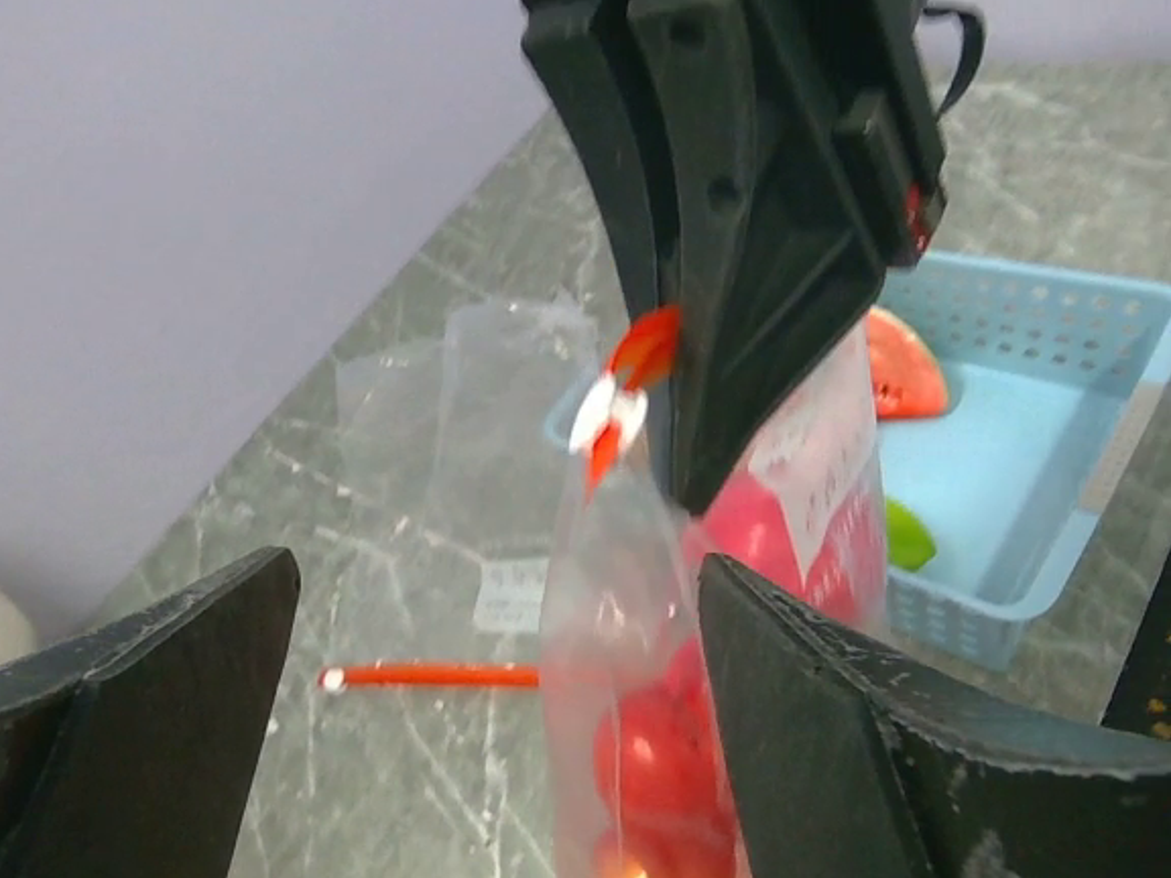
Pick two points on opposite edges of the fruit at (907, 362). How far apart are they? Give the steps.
True span ≈ 6.0 cm
Edges: (902, 322), (914, 417)
Apparent span = √((914 − 902)² + (417 − 322)²) = 96 px
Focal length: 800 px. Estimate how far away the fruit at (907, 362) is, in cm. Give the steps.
Depth = focal length × true span ÷ apparent span = 800 × 6.0 ÷ 96 = 50.0 cm
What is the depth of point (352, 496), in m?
0.67
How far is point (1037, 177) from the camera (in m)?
0.59
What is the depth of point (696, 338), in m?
0.19
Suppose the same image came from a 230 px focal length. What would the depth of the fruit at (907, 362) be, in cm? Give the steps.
Depth = focal length × true span ÷ apparent span = 230 × 6.0 ÷ 96 = 14.4 cm
